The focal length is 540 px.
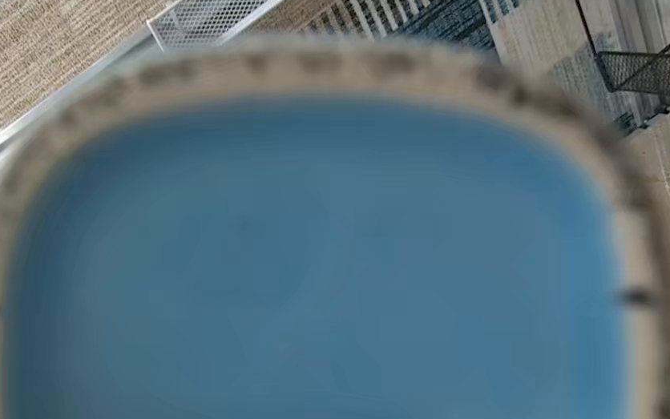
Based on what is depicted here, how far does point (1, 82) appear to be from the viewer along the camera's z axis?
572mm

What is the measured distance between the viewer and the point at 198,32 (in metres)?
0.575

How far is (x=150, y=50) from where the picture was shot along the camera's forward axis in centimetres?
58.6

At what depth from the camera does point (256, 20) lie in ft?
2.080

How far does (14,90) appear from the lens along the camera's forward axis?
22.74 inches
